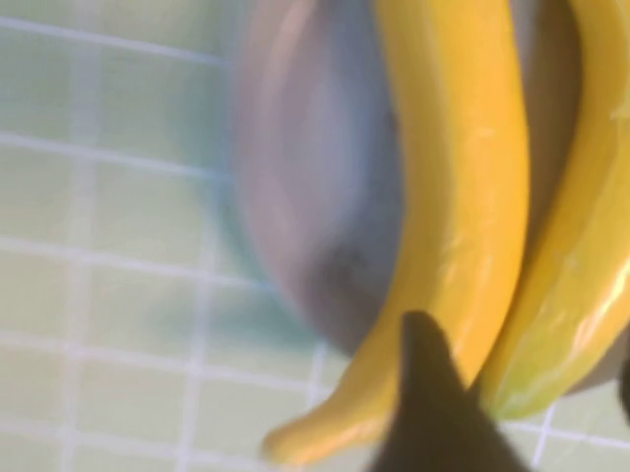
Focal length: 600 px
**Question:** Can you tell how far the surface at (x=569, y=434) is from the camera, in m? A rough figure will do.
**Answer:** Estimated at 0.25 m.

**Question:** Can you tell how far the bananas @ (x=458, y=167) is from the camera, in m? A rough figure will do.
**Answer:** Estimated at 0.18 m.

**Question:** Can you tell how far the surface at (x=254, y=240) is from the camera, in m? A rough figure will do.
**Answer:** Estimated at 0.23 m.

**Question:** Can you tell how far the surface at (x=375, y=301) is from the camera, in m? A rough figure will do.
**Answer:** Estimated at 0.23 m.

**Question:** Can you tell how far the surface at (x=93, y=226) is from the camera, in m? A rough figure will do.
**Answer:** Estimated at 0.23 m.

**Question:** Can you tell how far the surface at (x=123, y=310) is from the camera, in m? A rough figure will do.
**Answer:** Estimated at 0.24 m.

